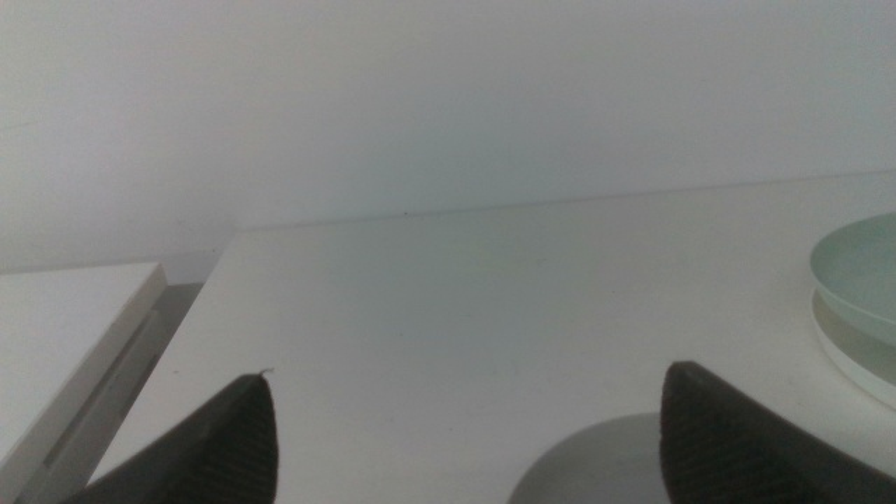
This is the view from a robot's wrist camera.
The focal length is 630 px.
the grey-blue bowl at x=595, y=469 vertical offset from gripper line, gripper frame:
Down 15.6 centimetres.
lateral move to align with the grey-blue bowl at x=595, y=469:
Right 7.5 centimetres.
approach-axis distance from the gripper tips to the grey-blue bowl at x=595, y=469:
17.3 centimetres.
